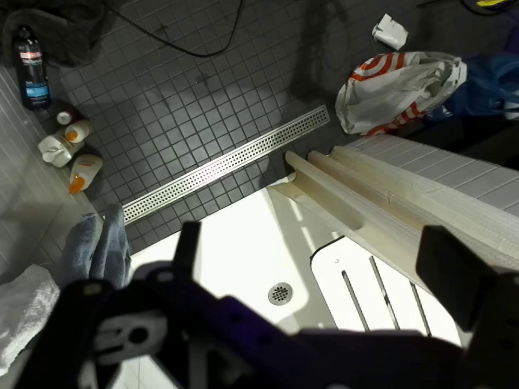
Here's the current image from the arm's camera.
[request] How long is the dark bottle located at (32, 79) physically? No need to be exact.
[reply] 23 centimetres.
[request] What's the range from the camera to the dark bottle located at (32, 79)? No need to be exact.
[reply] 110 centimetres.
